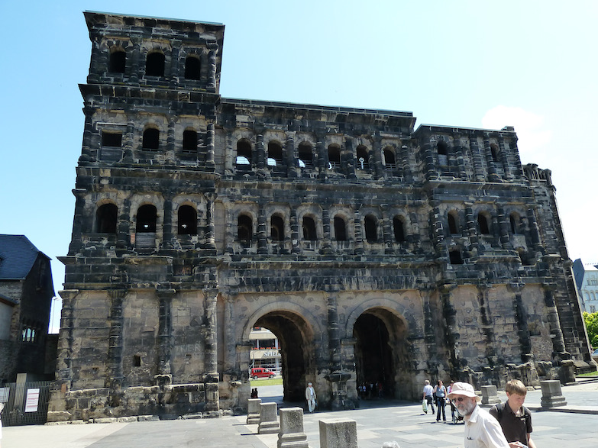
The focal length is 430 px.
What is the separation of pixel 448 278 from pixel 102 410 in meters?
19.2

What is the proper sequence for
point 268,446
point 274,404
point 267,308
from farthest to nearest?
point 267,308 → point 274,404 → point 268,446

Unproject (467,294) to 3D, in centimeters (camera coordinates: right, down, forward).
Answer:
(1012, 426, 2574)

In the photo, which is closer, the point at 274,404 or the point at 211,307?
the point at 274,404

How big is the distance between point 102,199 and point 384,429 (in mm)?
17368

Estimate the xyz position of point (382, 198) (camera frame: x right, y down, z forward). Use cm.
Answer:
(515, -156, 2658)

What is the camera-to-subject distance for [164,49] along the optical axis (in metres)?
25.9

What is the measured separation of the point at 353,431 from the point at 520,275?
21428 millimetres

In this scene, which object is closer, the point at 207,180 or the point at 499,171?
the point at 207,180

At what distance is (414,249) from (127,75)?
19873 mm

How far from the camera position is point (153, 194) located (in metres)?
23.1

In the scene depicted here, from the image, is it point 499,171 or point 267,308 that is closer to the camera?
point 267,308

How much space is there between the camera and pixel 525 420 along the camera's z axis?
5819 mm

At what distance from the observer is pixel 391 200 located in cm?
2668

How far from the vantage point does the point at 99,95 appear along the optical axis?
23.9 meters

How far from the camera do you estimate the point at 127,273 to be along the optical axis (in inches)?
844

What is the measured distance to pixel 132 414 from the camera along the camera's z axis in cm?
1970

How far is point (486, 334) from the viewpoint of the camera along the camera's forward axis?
82.7 feet

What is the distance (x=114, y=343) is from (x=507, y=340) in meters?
21.8

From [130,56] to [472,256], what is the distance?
2374cm

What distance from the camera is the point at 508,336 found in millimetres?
25577

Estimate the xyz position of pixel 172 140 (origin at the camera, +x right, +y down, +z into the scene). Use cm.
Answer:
(-715, -469, 2423)

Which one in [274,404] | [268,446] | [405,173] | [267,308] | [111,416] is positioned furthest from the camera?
[405,173]
